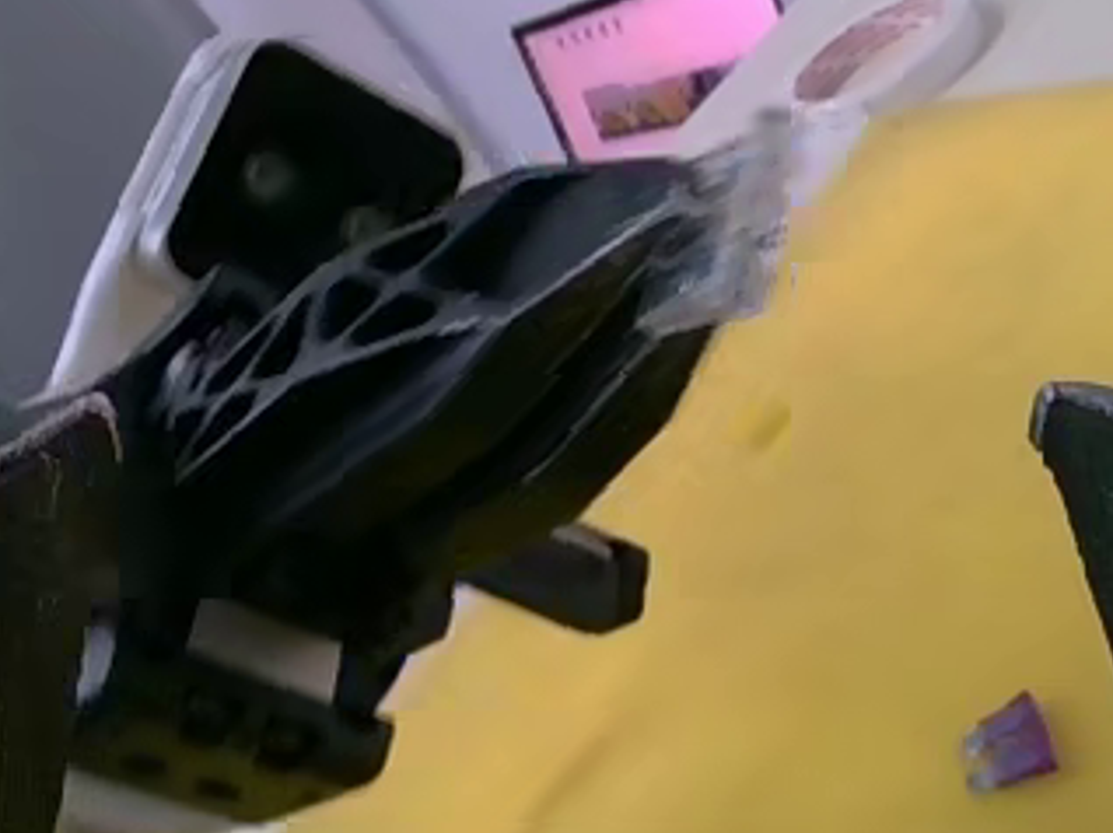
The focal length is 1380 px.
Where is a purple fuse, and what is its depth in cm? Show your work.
Position in the image: (1009, 747)
Edge pixels: (963, 756), (1047, 730)
Apparent span = √((1047 - 963)² + (756 - 730)²) = 88 px
Real span ≈ 1.7 cm
Distance from the camera = focal length × real span / apparent span = 1380 × 1.7 / 88 = 26.7 cm
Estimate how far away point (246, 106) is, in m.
0.20
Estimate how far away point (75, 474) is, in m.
0.10
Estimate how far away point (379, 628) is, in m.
0.16
